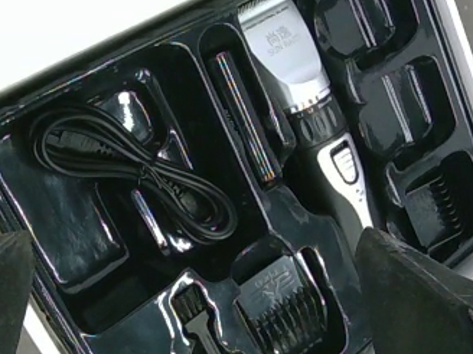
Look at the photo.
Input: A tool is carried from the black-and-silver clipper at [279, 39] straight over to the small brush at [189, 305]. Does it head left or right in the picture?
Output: left
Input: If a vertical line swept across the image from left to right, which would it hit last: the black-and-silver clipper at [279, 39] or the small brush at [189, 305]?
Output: the black-and-silver clipper
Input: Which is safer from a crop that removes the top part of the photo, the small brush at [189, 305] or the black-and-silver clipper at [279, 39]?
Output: the small brush
